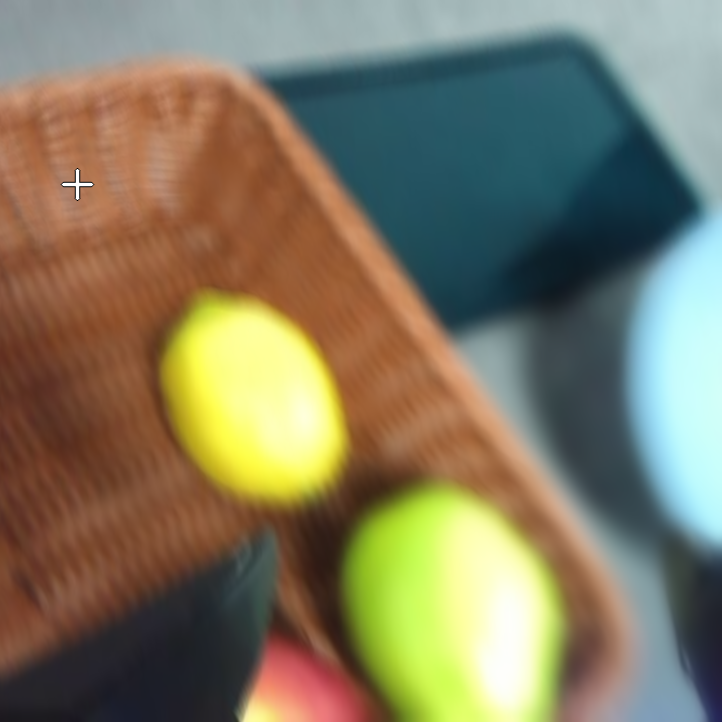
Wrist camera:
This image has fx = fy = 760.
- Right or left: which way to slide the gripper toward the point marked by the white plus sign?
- left
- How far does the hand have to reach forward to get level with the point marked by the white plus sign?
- 7.6 in
